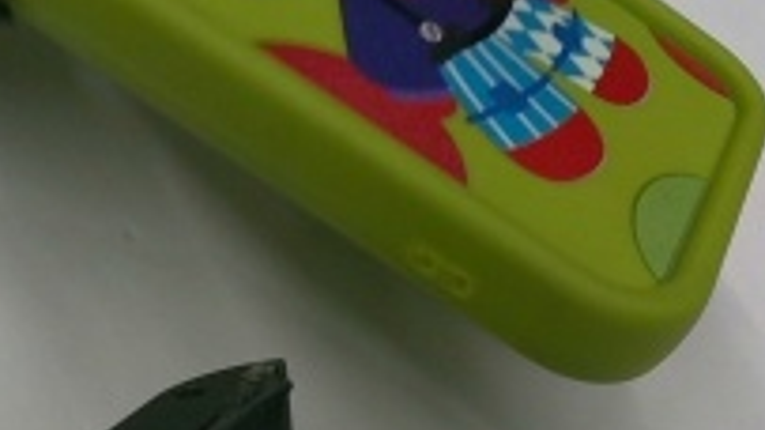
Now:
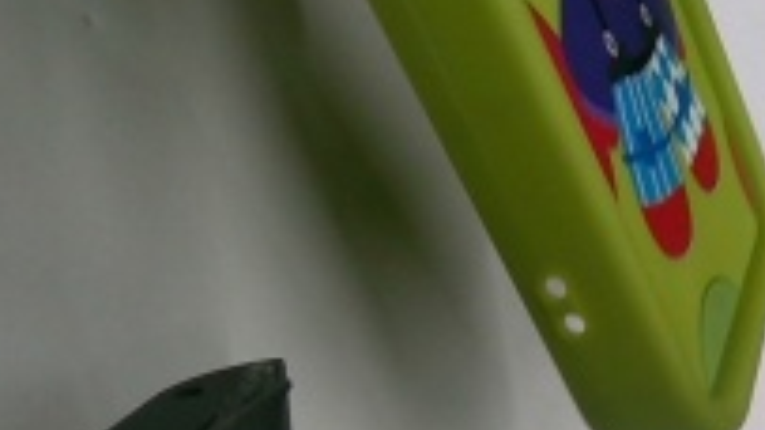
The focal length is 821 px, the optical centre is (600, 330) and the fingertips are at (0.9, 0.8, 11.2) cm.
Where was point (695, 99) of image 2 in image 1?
[591, 30]
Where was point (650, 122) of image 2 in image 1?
[510, 75]
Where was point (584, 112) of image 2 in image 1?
[386, 103]
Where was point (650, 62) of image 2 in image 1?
[502, 24]
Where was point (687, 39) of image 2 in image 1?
out of view
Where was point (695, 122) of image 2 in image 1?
[594, 50]
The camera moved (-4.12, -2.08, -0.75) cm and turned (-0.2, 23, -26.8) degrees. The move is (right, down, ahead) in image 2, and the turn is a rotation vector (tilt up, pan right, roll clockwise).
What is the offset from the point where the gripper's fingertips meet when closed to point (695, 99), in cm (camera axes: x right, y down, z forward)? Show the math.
In image 1: (591, 30)
Lens distortion: small
With the camera's turn undone = (591, 30) rotated by (0.2, -23, 26.8) degrees = (406, -38)
Shift in x = 406 - 695 = -289 px
Pixels from centre = 406 - 600 = -194 px
Depth = (focal length · move right - pixels from centre · move ahead) / shift = (821 · (-4.12) - (-194) · (-0.75)) / (-289) = (-3382.52 - 145.5) / (-289) = -3528.02 / (-289) = 12.2 cm
Right of the camera = (x - centre x) · depth / focal length = (695 - 600) · 12.2 / 821 = 1.4 cm
Down from the camera = (y - centre y) · depth / focal length = (99 - 330) · 12.2 / 821 = -3.4 cm
From the fingertips = (right, down, depth) - fingertips = (1.4, -3.4, 12.2) - (0.9, 0.8, 11.2) = (0.5, -4.2, 1.0) cm
If I closed now, would that point be between the fingertips? no
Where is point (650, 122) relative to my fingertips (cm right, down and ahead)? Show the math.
In image 1: (510, 75)
Lens distortion: small
With the camera's turn undone = (510, 75) rotated by (0.2, -23, 26.8) degrees = (303, -50)
Shift in x = 303 - 650 = -347 px
Pixels from centre = 303 - 600 = -297 px
Depth = (focal length · move right - pixels from centre · move ahead) / shift = (821 · (-4.12) - (-297) · (-0.75)) / (-347) = (-3382.52 - 222.75) / (-347) = -3605.27 / (-347) = 10.4 cm
Right of the camera = (x - centre x) · depth / focal length = (650 - 600) · 10.4 / 821 = 0.6 cm
Down from the camera = (y - centre y) · depth / focal length = (122 - 330) · 10.4 / 821 = -2.6 cm
From the fingertips = (right, down, depth) - fingertips = (0.6, -2.6, 10.4) - (0.9, 0.8, 11.2) = (-0.3, -3.4, -0.8) cm
If I closed now, would that point be between the fingertips? no
